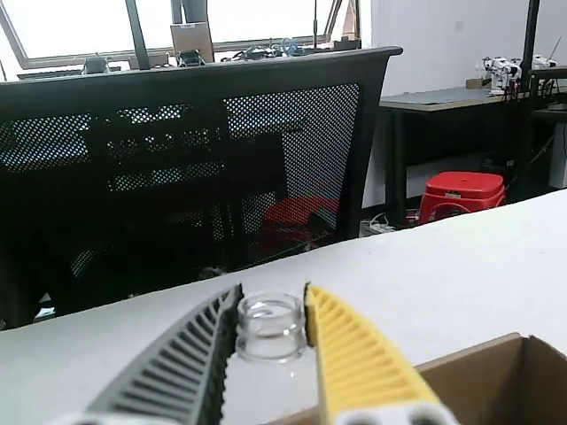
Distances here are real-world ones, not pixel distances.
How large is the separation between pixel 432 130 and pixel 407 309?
186.1cm

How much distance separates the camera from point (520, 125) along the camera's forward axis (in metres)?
1.701

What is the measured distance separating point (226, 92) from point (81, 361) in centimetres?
30.3

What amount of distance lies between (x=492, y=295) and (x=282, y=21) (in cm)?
193.8

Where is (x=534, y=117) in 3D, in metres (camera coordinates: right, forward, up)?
(1.020, 1.636, 0.395)

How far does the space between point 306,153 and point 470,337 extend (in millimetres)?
347

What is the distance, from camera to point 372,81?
1.703 ft

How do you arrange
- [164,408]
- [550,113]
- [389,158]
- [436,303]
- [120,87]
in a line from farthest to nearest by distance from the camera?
1. [389,158]
2. [550,113]
3. [120,87]
4. [436,303]
5. [164,408]

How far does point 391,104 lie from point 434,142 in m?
0.349

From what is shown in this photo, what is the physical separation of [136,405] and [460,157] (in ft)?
7.253

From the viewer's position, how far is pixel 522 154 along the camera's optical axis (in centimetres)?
171.6

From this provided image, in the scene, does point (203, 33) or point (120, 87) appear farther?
point (203, 33)

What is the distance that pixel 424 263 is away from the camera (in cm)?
35.2

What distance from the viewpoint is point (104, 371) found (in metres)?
0.284

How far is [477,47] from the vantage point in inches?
83.28

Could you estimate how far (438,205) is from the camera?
1.634m

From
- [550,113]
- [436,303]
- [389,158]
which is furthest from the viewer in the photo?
[389,158]

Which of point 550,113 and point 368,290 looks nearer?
point 368,290

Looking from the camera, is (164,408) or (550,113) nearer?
(164,408)

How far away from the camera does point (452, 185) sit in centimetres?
160.4

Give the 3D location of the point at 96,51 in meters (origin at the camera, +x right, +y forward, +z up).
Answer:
(-0.836, 1.785, 0.722)

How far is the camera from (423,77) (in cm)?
210.4

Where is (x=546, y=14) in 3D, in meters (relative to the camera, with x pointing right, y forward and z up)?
(1.324, 2.011, 1.010)
